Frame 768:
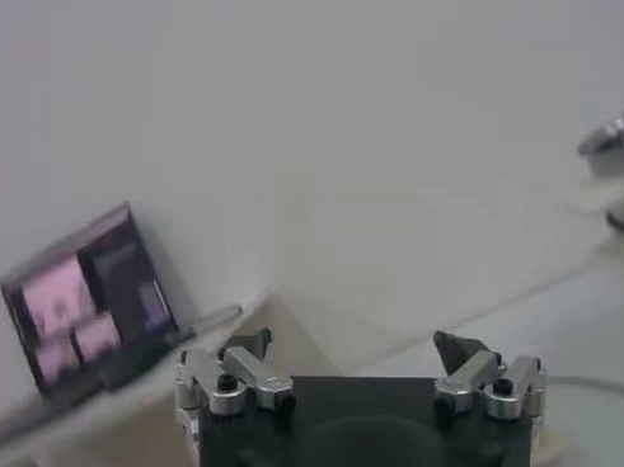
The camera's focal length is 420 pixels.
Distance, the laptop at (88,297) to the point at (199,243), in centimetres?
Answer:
25.3 cm.
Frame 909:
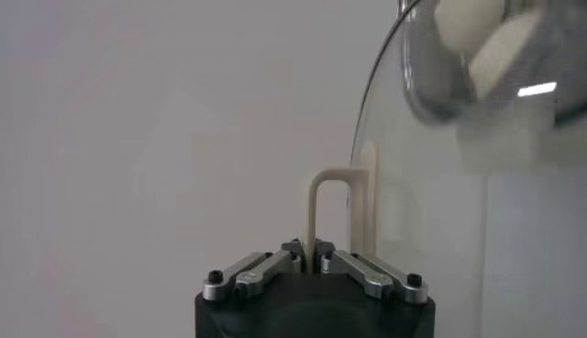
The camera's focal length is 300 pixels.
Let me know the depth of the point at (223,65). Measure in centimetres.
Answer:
56.7 cm.
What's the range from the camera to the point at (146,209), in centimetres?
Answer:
59.1 cm.
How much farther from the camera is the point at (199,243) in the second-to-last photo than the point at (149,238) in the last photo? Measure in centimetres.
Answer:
21.1 cm.
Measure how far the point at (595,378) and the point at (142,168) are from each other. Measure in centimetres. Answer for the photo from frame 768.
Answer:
78.5 cm.
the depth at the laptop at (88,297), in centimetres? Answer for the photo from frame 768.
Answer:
84.0 cm.
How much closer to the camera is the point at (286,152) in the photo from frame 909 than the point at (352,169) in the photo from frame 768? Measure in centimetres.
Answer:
14.4 cm.
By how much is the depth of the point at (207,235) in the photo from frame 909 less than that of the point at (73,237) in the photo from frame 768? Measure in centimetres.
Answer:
26.6 cm.
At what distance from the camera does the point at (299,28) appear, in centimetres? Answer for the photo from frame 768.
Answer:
69.9 cm.
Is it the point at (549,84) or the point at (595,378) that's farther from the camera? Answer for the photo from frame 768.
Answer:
The point at (549,84).
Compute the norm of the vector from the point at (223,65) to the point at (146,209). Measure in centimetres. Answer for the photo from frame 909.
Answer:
31.7 cm.
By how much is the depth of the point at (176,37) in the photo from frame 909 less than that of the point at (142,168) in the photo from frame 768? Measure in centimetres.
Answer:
24.6 cm.
